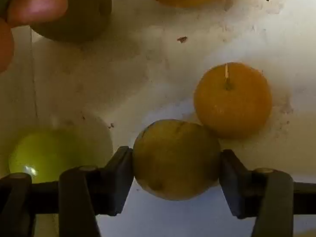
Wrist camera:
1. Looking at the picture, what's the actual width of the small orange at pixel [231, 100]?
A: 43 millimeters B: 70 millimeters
A
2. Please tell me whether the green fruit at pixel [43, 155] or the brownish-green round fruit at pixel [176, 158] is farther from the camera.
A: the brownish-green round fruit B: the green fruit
B
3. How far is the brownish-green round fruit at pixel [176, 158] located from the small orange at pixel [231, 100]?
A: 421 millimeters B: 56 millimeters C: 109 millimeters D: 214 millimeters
B
